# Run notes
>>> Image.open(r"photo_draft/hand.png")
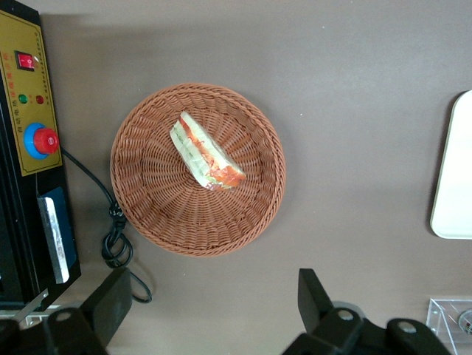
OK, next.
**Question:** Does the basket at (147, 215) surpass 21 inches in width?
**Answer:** No

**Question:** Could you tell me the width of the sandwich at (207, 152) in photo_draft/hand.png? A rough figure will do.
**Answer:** 2 inches

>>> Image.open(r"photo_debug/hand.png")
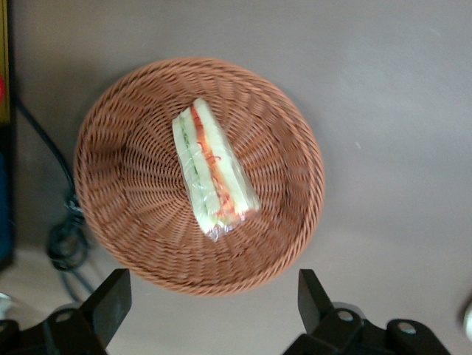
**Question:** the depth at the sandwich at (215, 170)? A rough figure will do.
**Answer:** 11 inches

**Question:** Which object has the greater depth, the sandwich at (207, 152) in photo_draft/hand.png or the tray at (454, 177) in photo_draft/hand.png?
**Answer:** The tray

